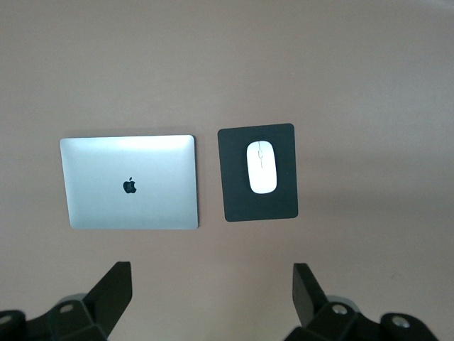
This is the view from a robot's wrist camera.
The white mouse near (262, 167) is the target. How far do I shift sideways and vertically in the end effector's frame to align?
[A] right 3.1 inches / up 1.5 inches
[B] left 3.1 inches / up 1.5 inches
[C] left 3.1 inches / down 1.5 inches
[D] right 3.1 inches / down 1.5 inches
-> A
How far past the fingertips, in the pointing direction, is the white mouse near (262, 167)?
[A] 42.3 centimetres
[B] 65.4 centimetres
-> A
